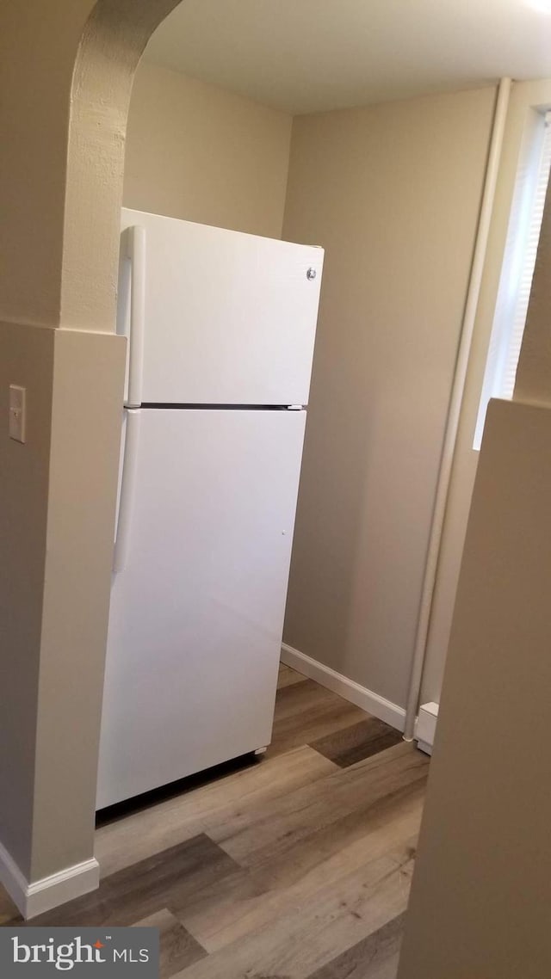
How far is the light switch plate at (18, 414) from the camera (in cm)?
173.5
